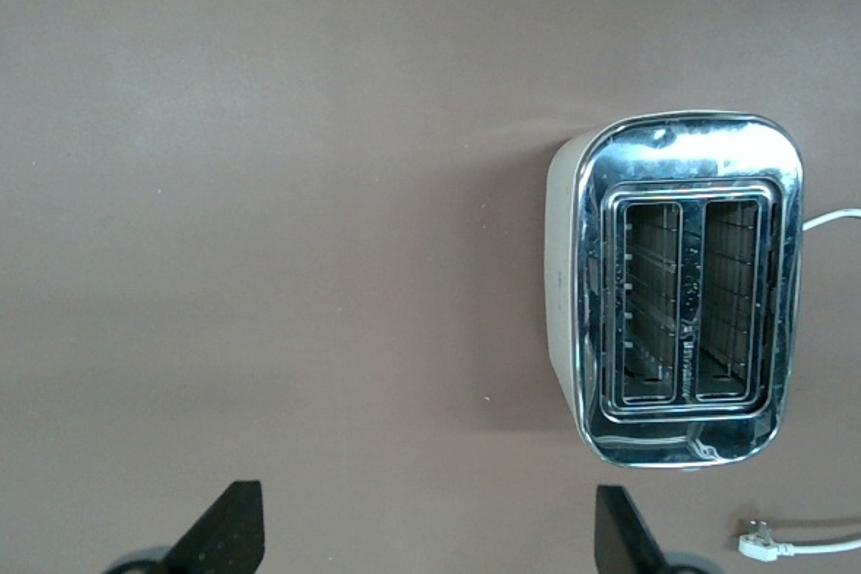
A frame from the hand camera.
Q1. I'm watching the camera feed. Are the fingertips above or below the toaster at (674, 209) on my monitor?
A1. In the picture, the fingertips are below the toaster at (674, 209).

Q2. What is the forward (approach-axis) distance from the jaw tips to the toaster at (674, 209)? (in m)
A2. About 0.229 meters, forward only.

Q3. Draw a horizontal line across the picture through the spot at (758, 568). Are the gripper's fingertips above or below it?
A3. The gripper's fingertips appear above the spot at (758, 568) in the picture.

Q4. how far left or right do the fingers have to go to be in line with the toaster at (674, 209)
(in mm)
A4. Best guess: 151 millimeters to the right.

